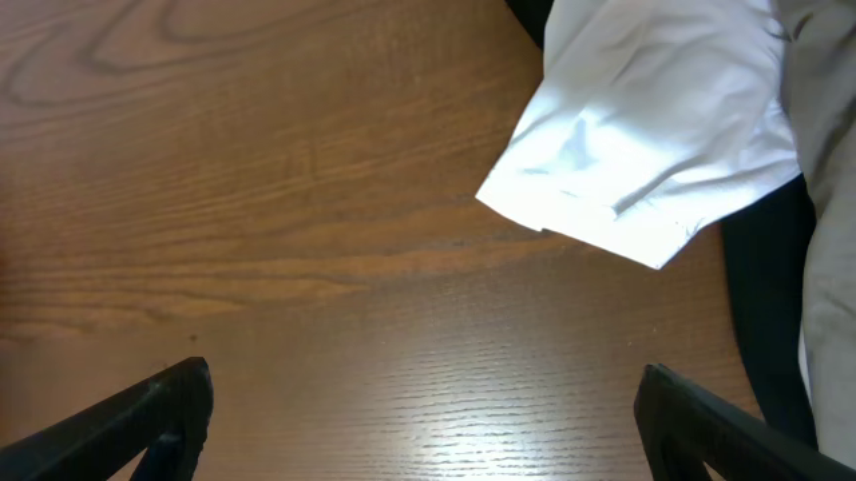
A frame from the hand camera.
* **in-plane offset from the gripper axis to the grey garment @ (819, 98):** right 17.8 centimetres, up 4.8 centimetres
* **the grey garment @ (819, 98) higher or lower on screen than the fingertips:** higher
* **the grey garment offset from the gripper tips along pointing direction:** 13.4 centimetres
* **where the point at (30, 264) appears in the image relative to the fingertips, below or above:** above
